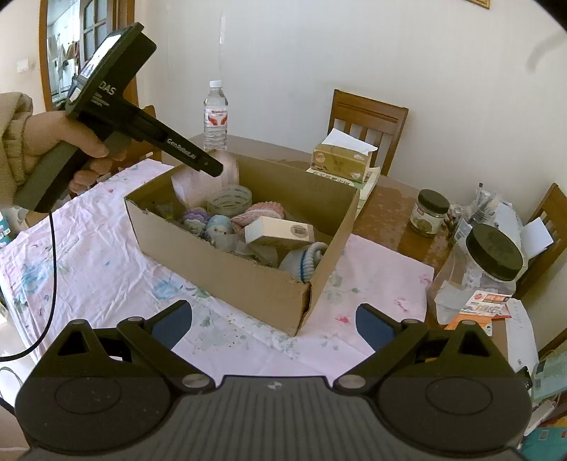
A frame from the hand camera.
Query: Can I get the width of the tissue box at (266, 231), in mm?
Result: Roughly 34 mm.
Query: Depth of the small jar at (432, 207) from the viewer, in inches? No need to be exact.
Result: Estimated at 18 in.
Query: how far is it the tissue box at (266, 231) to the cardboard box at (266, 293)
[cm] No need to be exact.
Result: My estimate is 7 cm.
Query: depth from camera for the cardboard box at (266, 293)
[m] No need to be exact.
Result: Its depth is about 0.28 m.
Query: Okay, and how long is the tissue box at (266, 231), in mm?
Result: About 88 mm.
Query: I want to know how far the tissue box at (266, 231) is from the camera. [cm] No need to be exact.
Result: Looks like 30 cm.
